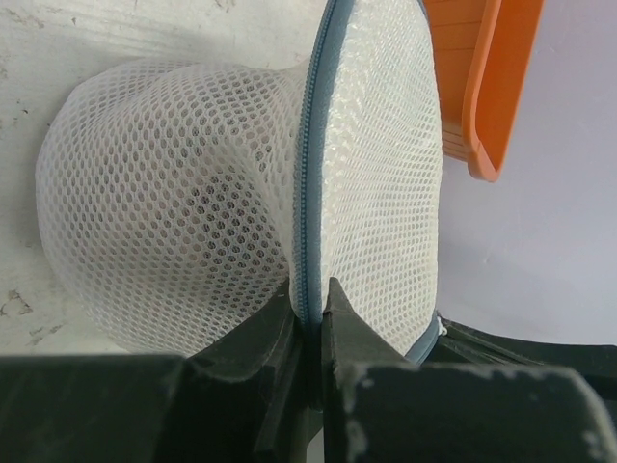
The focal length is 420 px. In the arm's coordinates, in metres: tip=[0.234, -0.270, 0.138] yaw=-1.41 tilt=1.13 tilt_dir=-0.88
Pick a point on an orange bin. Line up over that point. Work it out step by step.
Orange bin: pixel (483, 29)
Going straight down, the gripper lands at: (96, 219)
Gap right in the picture ≈ 0.323 m
Gap up in the picture ≈ 0.098 m
Picture right, in the arm's axes = (cos(yaw), sin(yaw)) = (cos(-1.41), sin(-1.41)) = (0.160, -0.987)
Picture up, in the arm's axes = (-sin(yaw), cos(yaw)) = (0.987, 0.160)
Move = gap right × picture right + gap up × picture up = 0.323 × (0.160, -0.987) + 0.098 × (0.987, 0.160) = (0.148, -0.303) m
Target = tip + move = (0.234, -0.270) + (0.148, -0.303) = (0.382, -0.573) m
Length of the move = √(0.148² + (-0.303)²) = 0.337 m
Lined up before moving (within 0.02 m)? 0.337 ≥ 0.02, so no
